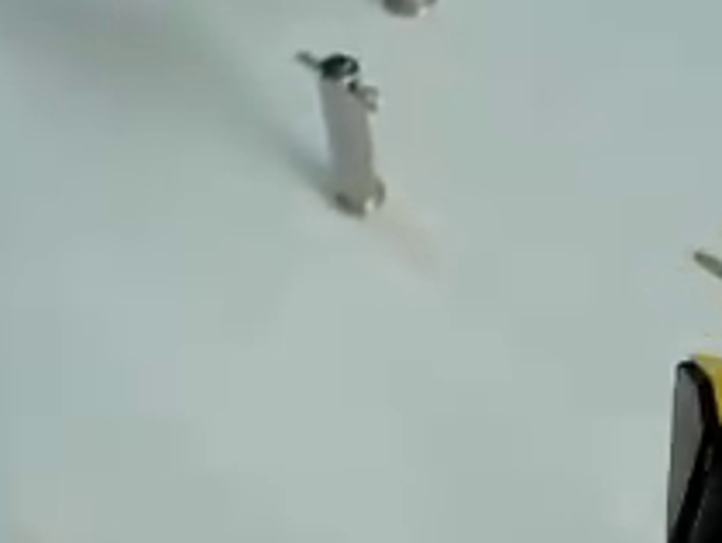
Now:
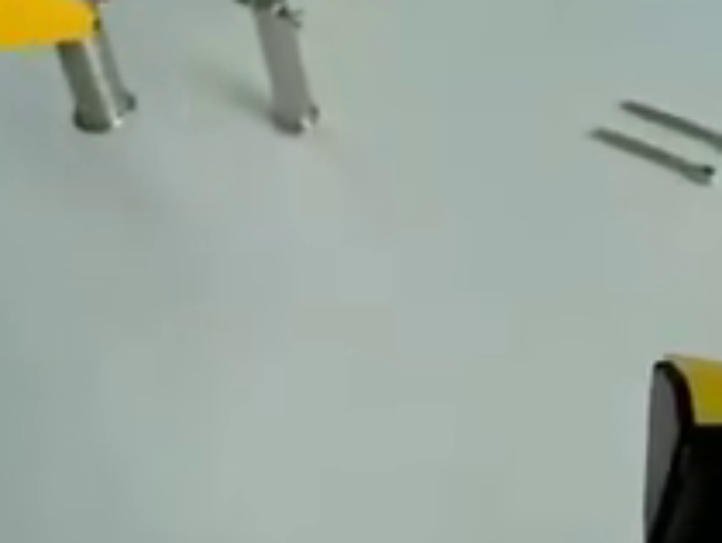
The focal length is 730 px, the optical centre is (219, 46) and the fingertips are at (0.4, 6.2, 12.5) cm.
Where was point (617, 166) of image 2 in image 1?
[719, 302]
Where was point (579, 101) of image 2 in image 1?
[677, 211]
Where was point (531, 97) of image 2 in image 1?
[623, 194]
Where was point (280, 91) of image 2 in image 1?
[342, 166]
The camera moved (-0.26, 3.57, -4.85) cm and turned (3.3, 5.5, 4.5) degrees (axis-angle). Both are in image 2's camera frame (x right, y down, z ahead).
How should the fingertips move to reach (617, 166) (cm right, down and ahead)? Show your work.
In image 1: (719, 302)
Lens distortion: too large to triangulate
Depth by eye ≈ 24.0 cm
Right of the camera ≈ 14.8 cm
Down from the camera ≈ 4.5 cm
From the fingertips = (right, down, depth) - fingertips = (14.8, 4.5, 24.0) - (0.4, 6.2, 12.5) = (14.4, -1.7, 11.5) cm
Between the fingers? no
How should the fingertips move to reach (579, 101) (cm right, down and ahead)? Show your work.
In image 1: (677, 211)
Lens distortion: too large to triangulate
Depth by eye ≈ 27.3 cm
Right of the camera ≈ 14.8 cm
Down from the camera ≈ 2.2 cm
From the fingertips = (right, down, depth) - fingertips = (14.8, 2.2, 27.3) - (0.4, 6.2, 12.5) = (14.4, -4.0, 14.8) cm
Between the fingers? no
